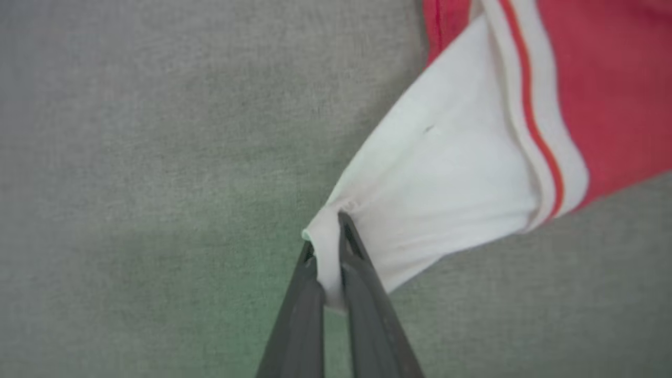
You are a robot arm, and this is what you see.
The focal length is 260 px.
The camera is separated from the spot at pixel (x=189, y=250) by twelve centimetres.
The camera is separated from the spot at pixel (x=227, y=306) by twelve centimetres.
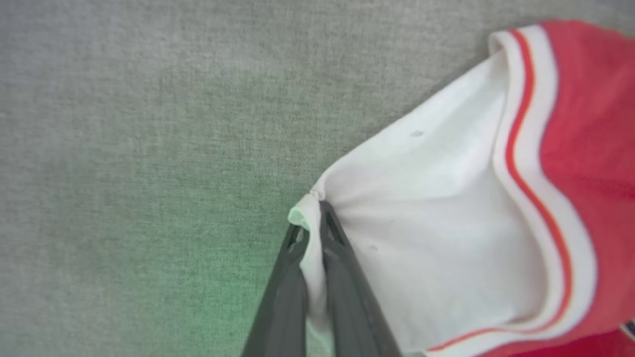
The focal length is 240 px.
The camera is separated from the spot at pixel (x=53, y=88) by nine centimetres.
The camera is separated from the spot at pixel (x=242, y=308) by ten centimetres.
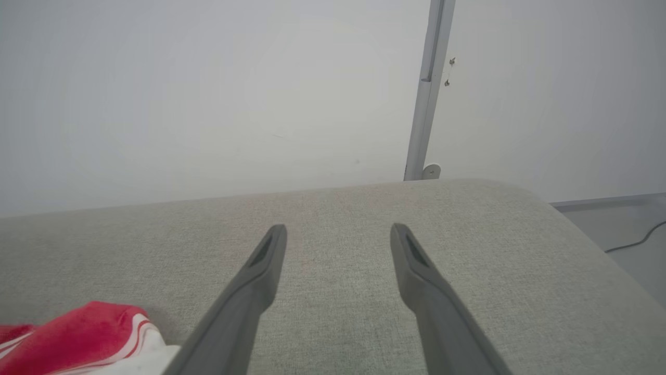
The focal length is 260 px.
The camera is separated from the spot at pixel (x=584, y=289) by twenty-three centimetres.
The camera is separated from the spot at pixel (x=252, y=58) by thirty-nine centimetres.
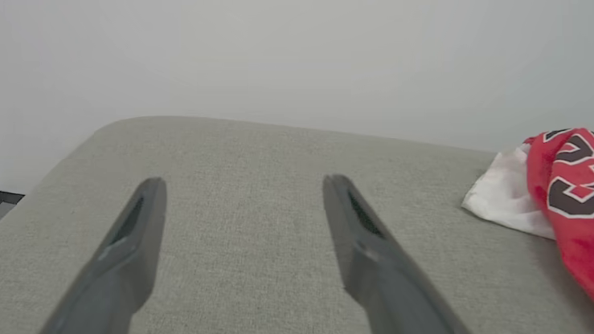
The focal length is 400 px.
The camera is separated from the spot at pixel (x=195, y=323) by twenty-five centimetres.
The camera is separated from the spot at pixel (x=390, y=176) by forty centimetres.
